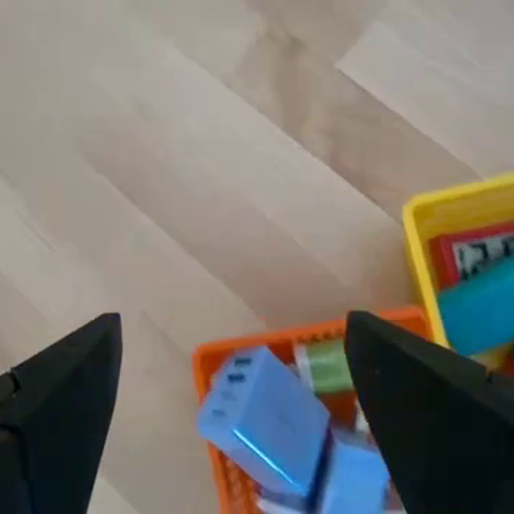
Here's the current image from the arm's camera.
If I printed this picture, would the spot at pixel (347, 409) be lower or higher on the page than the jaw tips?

lower

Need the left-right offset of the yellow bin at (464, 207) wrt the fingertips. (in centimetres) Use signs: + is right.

+11.6

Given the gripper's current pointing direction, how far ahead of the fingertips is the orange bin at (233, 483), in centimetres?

7.9

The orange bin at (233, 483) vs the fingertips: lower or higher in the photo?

lower

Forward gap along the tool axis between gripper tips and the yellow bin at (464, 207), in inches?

4.5

